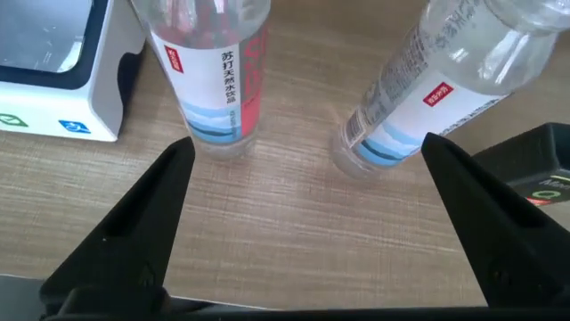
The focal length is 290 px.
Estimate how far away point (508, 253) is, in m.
0.073
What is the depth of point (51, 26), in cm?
20.2
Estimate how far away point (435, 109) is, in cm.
14.3
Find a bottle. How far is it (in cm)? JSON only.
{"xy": [474, 53], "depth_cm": 11.5}
